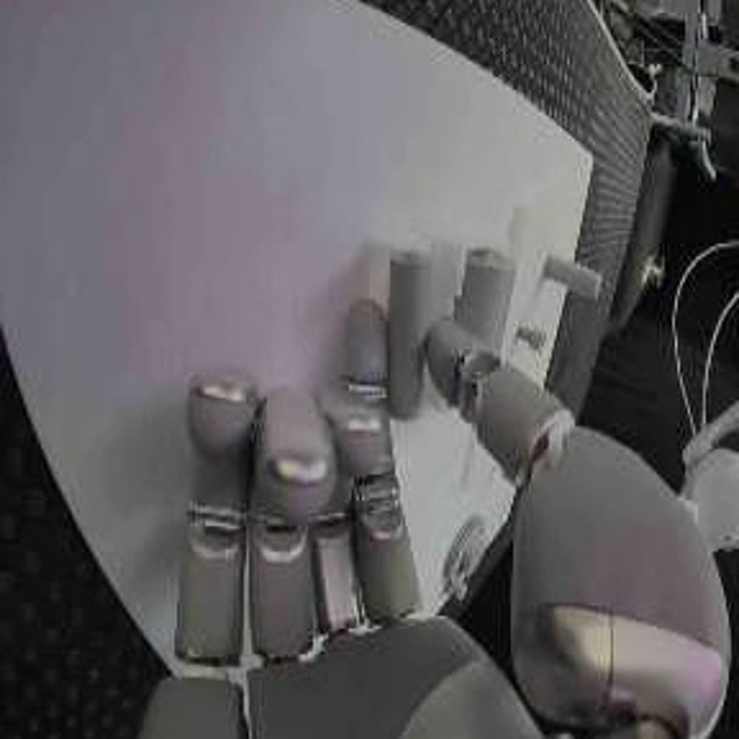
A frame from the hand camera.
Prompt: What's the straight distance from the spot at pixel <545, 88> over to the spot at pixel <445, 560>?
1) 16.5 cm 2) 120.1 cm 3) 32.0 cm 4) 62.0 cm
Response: 3

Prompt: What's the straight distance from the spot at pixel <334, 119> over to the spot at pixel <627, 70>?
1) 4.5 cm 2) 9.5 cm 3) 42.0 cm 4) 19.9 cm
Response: 3

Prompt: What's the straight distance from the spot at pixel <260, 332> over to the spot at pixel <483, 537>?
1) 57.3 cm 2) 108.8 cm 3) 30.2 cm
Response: 3

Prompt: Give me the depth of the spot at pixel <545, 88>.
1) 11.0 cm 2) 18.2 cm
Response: 2

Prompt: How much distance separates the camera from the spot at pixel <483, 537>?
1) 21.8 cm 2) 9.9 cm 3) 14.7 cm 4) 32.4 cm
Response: 4

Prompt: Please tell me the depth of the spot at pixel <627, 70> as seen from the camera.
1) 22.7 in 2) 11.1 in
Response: 2

